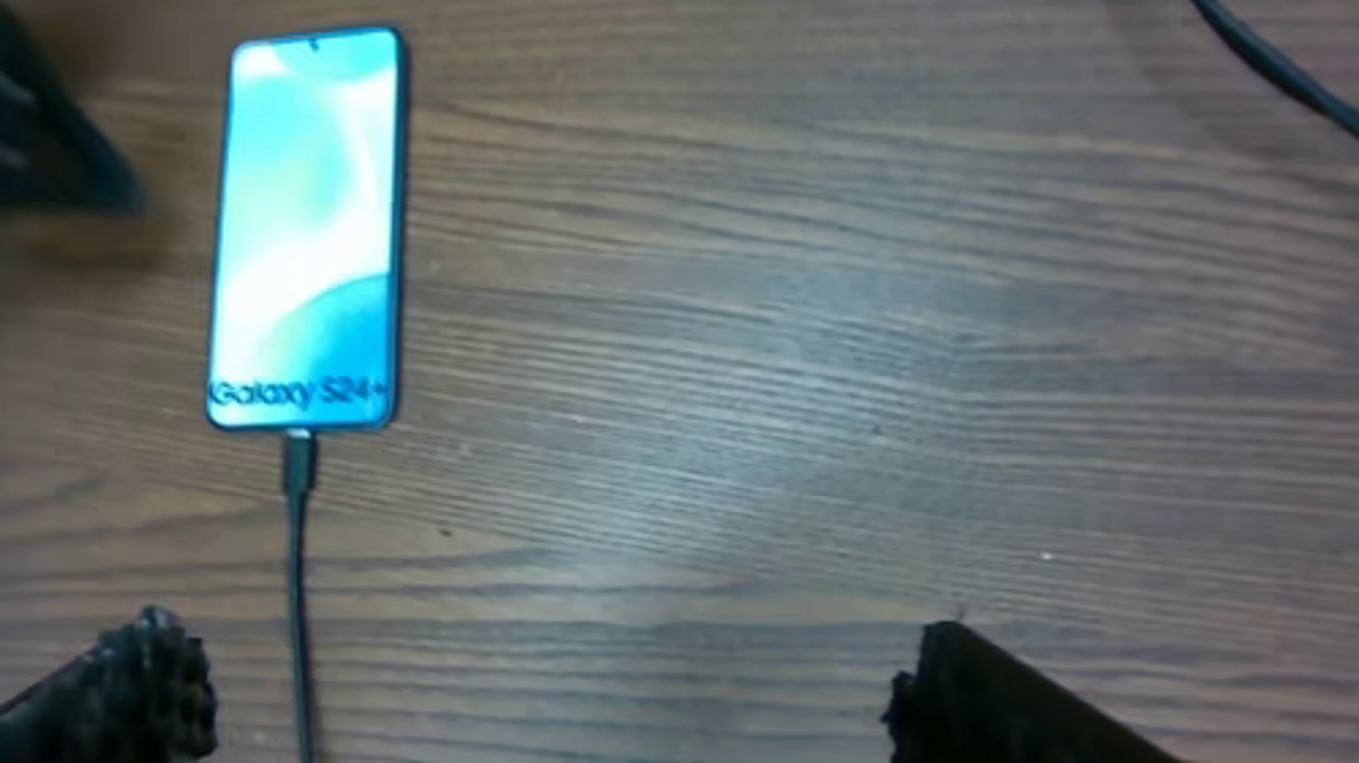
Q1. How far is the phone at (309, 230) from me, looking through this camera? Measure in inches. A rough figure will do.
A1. Roughly 13 inches.

